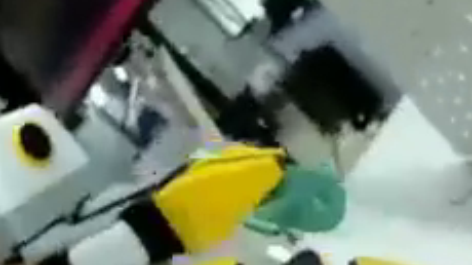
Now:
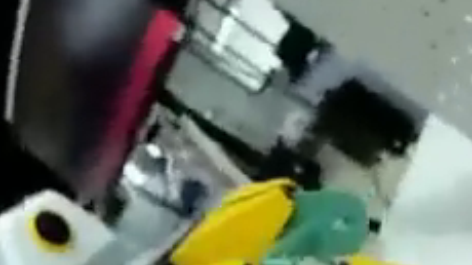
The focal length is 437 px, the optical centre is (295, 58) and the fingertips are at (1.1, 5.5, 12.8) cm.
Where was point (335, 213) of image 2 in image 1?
[317, 191]
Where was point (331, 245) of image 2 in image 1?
[308, 220]
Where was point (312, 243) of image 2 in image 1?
[292, 215]
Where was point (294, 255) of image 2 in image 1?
[272, 221]
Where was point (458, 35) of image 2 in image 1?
[453, 31]
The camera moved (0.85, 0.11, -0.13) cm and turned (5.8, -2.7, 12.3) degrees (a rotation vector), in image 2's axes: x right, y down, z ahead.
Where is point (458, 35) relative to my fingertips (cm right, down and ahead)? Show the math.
In image 1: (453, 31)
Lens distortion: too large to triangulate
Estimated depth: about 33.8 cm
Right of the camera: about 13.3 cm
Down from the camera: about -1.8 cm
Offset = (right, down, depth) - fingertips = (13.3, -1.8, 33.8) - (1.1, 5.5, 12.8) = (12.2, -7.3, 21.0) cm
Between the fingers? no
